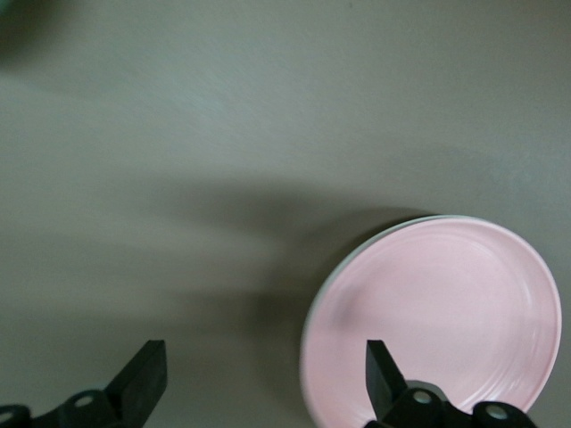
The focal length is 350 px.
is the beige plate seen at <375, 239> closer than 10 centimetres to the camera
no

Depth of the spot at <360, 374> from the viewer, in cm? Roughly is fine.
The depth is 27 centimetres.

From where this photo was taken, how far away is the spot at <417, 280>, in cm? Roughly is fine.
It's 26 centimetres away.

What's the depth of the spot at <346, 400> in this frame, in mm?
Approximately 264 millimetres.

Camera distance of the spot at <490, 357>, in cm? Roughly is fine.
About 28 centimetres from the camera.

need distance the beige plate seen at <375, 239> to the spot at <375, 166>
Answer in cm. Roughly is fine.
They're about 5 centimetres apart.

